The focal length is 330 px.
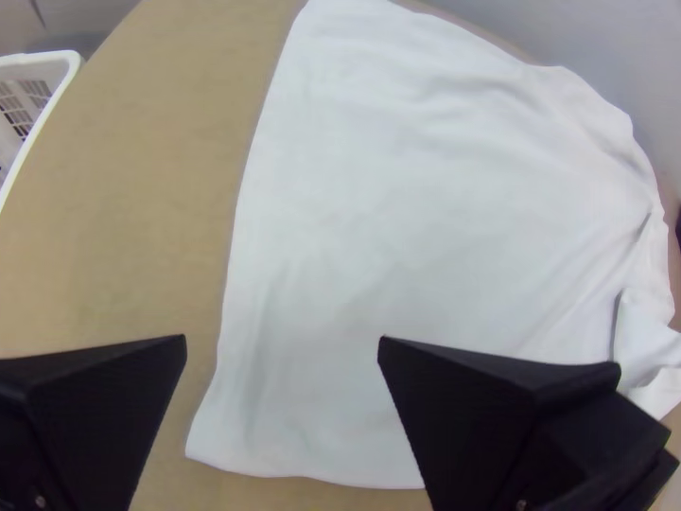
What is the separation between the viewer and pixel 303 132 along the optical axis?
241 millimetres

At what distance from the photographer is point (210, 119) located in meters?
0.23

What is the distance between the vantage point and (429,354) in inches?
3.03

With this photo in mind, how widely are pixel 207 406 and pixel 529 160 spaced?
14.03 inches

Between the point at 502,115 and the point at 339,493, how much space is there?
371 mm

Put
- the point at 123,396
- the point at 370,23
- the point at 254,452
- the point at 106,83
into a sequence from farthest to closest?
the point at 370,23 > the point at 106,83 > the point at 254,452 > the point at 123,396

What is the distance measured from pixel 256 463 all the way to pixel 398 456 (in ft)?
0.32

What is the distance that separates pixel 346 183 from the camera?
0.24 metres

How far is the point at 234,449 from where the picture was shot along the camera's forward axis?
0.574 feet

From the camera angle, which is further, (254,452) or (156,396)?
(254,452)

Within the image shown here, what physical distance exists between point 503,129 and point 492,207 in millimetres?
102

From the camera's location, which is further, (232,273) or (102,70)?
(102,70)

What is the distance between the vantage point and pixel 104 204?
0.648ft

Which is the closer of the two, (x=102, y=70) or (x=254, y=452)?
(x=254, y=452)

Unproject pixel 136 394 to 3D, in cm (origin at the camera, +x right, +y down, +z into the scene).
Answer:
(-5.0, 3.6, 6.5)

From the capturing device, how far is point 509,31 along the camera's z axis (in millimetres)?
359

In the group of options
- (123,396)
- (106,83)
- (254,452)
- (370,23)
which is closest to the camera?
(123,396)

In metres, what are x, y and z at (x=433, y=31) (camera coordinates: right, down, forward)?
(0.127, -0.268, 0.319)

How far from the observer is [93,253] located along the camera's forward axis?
0.19 metres

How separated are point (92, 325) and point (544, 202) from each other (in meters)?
0.40

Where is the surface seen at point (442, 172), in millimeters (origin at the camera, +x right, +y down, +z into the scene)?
(86, -67, 256)

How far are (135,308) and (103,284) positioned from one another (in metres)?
0.03

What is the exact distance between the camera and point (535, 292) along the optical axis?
0.811ft
